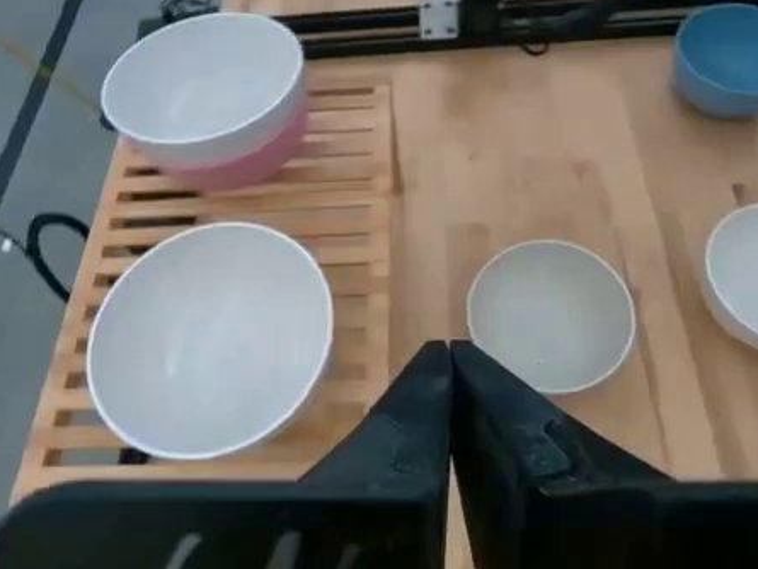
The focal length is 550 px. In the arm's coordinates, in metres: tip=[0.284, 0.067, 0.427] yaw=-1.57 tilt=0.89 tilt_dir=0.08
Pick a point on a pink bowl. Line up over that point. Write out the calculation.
Pink bowl: pixel (264, 149)
Going straight down, the gripper lands at: (468, 540)
Offset right in the image ≈ -0.133 m
Offset up in the image ≈ 0.237 m
Image right, in the arm's axes = (cos(yaw), sin(yaw)) = (cos(-1.57), sin(-1.57)) = (0.001, -1.000)
Image up, in the arm's axes = (-sin(yaw), cos(yaw)) = (1.000, 0.001)
Move = offset right · image right + offset up · image up = -0.133 · (0.001, -1.000) + 0.237 · (1.000, 0.001) = (0.237, 0.133) m
New position = tip + move = (0.284, 0.067) + (0.237, 0.133) = (0.521, 0.200) m
Length of the move = √(0.237² + 0.133²) = 0.272 m
Lined up already (within 0.02 m)? 0.272 ≥ 0.02, so no
